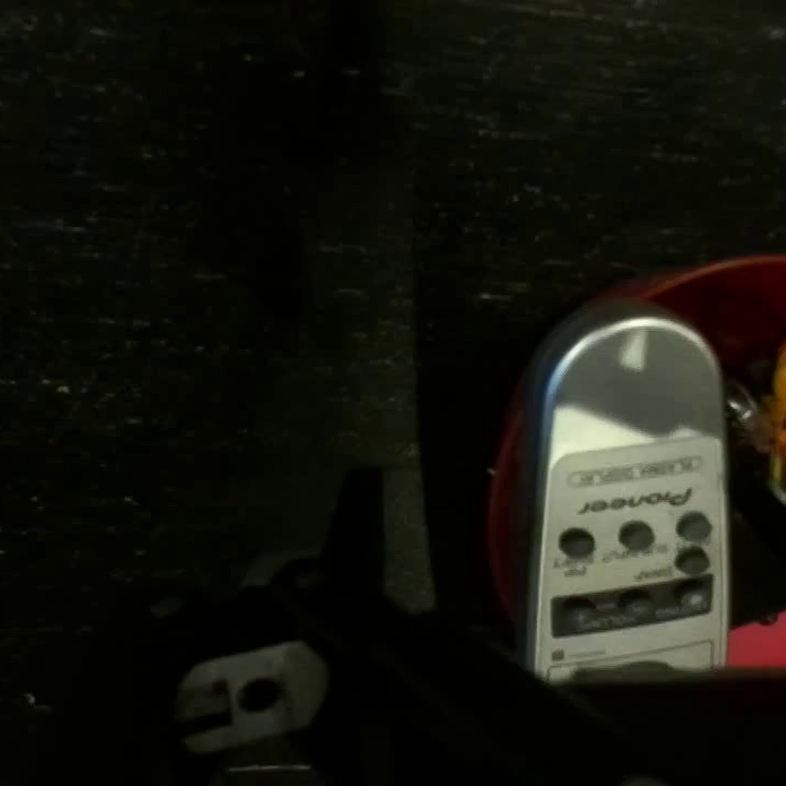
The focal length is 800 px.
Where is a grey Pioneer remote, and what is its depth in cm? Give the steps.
Position in the image: (624, 585)
Endpoints: (522, 491), (725, 491)
Apparent size = 725 − 522 = 203 px
True size ≈ 4.1 cm
Distance = focal length × true size ÷ apparent size = 800 × 4.1 ÷ 203 = 16.2 cm
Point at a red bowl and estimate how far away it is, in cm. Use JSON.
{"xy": [746, 298], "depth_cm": 18.4}
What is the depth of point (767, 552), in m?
0.189
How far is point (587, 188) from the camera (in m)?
0.204
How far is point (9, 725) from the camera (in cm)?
23.9
